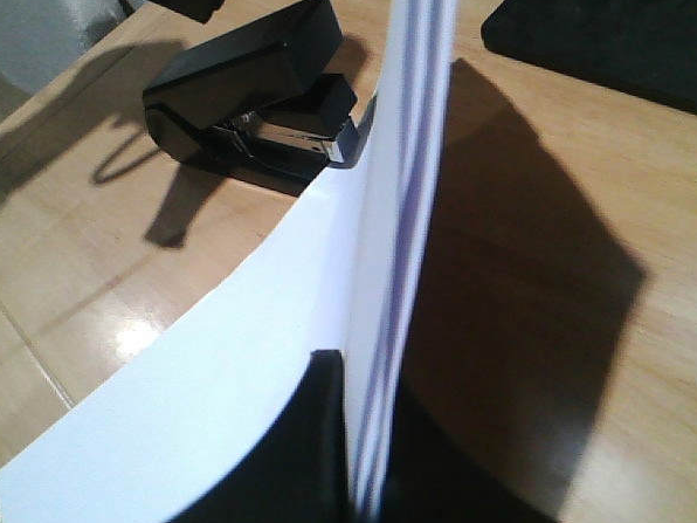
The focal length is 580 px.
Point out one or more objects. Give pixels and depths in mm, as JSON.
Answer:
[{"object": "stapler", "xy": [255, 90], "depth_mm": 221}, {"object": "sheets", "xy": [385, 279], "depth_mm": 101}]

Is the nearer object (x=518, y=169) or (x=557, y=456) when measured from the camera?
(x=557, y=456)

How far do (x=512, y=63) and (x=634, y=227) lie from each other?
0.377ft

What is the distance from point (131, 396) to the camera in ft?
0.829

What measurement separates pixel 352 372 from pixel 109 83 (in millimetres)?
356

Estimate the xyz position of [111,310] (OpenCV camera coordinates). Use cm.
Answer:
(-11.4, 2.4, 28.0)

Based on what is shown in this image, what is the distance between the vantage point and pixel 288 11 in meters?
0.207

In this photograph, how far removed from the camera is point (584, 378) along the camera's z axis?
0.207 m

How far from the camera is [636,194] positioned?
0.786ft

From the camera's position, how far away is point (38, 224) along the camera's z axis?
1.090ft

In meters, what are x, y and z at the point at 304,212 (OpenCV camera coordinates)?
(-0.021, -0.024, 0.279)

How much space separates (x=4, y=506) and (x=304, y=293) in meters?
0.147

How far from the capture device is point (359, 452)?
94 mm

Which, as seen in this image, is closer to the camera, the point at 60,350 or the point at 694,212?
the point at 694,212

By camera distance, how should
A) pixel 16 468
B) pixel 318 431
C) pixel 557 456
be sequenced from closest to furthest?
pixel 318 431
pixel 557 456
pixel 16 468

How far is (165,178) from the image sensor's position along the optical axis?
1.060 feet

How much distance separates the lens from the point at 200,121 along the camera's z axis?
10.43 inches

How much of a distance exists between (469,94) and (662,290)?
0.135 metres
